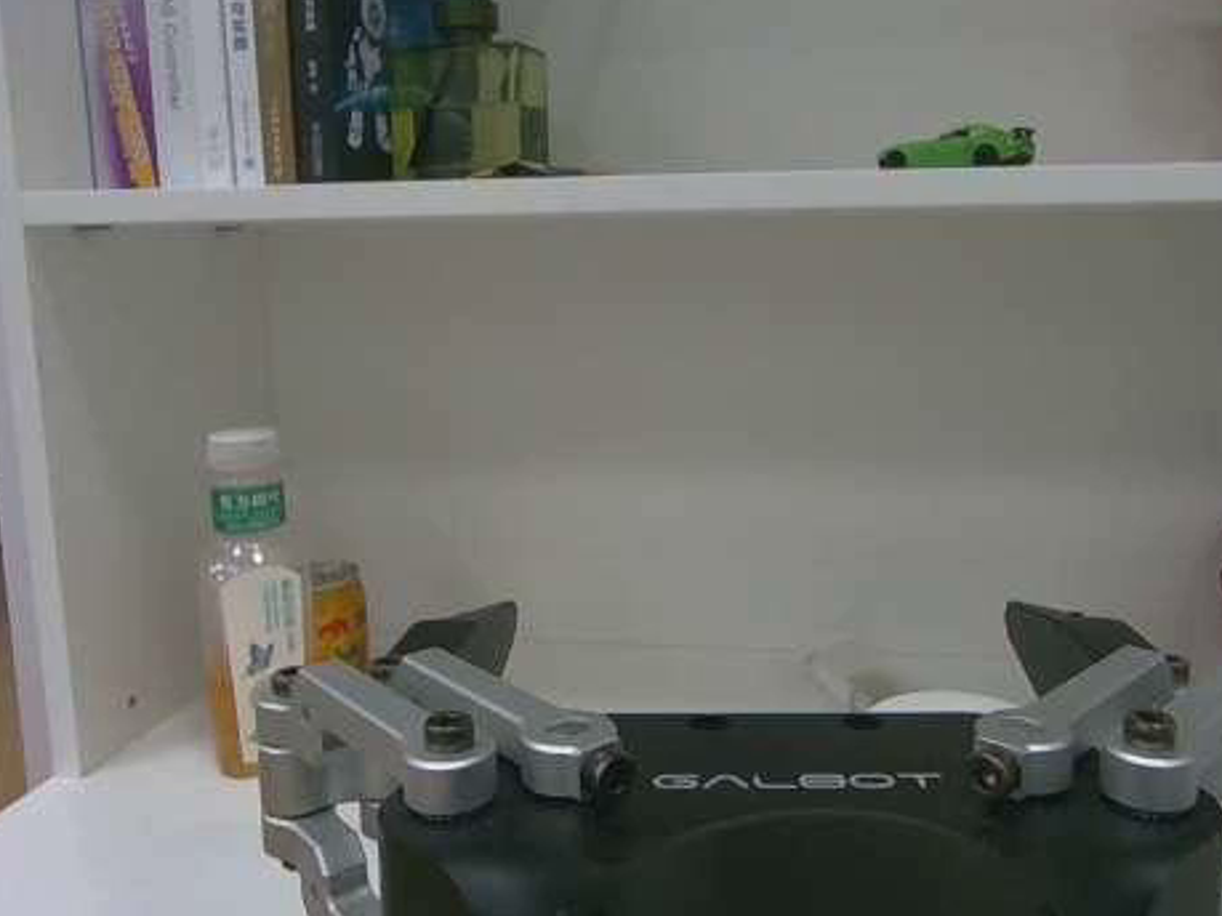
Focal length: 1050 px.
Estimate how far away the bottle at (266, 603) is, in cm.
59.1
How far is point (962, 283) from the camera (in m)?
0.746
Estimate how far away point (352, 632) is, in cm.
70.9
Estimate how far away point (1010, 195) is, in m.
0.504
